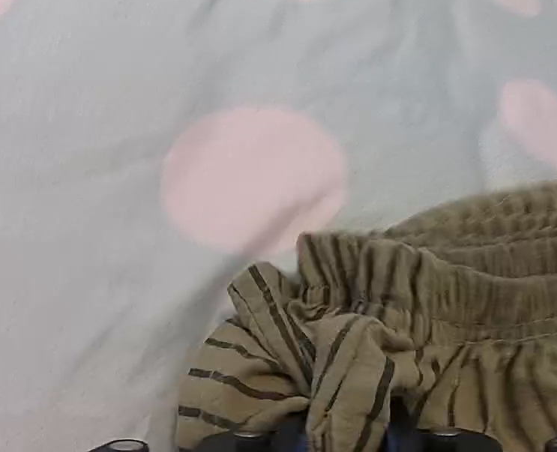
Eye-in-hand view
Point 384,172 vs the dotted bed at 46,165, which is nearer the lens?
The dotted bed at 46,165.
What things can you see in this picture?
A striped garment, spotted fabric, dark gripper tips
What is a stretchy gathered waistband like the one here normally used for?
It keeps a garment snug around the waist.
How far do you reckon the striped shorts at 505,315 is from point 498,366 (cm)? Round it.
Somewhere around 2 cm.
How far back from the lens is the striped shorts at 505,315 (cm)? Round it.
Roughly 19 cm.
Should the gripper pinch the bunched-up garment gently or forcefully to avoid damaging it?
Gently
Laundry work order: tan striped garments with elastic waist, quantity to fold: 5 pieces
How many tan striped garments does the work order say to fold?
5 pieces
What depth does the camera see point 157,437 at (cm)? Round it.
16 cm from the camera.
